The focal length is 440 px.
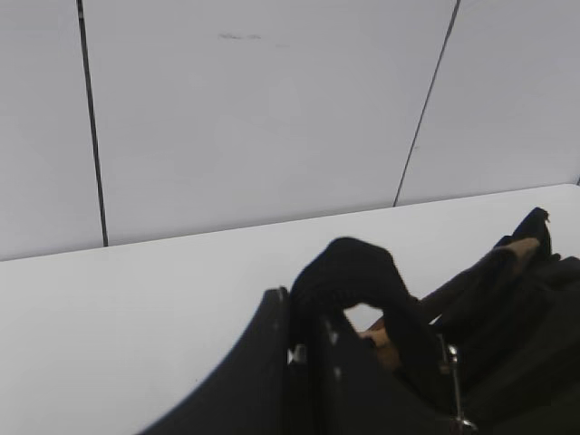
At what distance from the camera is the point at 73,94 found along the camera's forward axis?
42.7 cm

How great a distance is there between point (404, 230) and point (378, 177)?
8.6 cm

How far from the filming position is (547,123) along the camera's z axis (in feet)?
2.329

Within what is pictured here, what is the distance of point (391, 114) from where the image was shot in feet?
1.938

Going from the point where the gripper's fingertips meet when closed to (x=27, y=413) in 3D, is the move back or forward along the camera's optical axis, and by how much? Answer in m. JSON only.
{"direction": "forward", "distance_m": 0.216}

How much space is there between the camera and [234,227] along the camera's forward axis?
1.920ft

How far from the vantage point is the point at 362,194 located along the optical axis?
0.646m

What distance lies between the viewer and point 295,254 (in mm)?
537

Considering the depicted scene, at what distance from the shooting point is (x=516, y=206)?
0.710 meters

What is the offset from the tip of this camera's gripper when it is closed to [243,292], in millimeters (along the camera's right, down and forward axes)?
(-54, 61, 353)

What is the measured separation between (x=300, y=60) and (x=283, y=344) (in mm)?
453

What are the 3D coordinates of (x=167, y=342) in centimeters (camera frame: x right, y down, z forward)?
(-11.4, 12.5, 40.7)

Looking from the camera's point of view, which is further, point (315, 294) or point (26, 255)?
point (26, 255)

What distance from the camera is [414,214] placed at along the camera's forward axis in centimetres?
65.6

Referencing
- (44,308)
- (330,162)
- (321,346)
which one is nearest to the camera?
(321,346)

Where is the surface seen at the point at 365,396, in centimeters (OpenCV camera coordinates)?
(1.2, 3.1, 7.2)

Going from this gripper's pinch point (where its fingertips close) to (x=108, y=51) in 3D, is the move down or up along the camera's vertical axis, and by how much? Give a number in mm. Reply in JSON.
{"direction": "up", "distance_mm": 176}

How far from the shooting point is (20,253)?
49.0 centimetres

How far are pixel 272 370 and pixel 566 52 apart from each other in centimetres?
73.2

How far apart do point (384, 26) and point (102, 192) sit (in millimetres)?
370

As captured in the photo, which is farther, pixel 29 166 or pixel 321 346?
pixel 29 166

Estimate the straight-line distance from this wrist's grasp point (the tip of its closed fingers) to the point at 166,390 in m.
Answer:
0.293

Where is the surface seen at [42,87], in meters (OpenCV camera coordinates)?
(-0.230, -0.108, 0.413)

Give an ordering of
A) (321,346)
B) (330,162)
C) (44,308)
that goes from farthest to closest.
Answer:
(330,162), (44,308), (321,346)

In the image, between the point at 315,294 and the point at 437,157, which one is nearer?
the point at 315,294

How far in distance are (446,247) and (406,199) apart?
0.117 m
